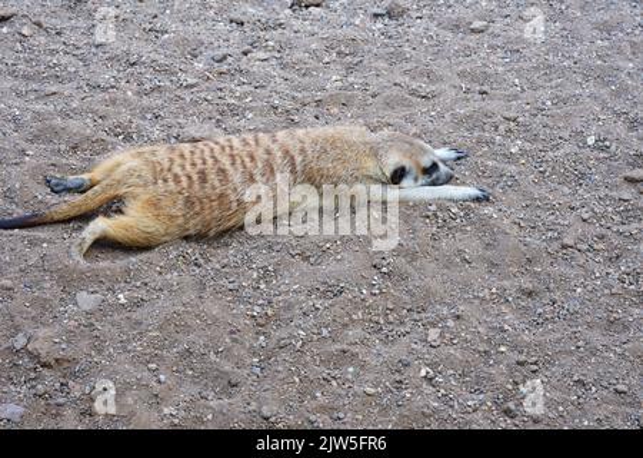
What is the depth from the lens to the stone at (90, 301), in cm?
235.4
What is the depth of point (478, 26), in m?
3.781
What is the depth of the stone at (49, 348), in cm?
218.6
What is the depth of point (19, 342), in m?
2.213
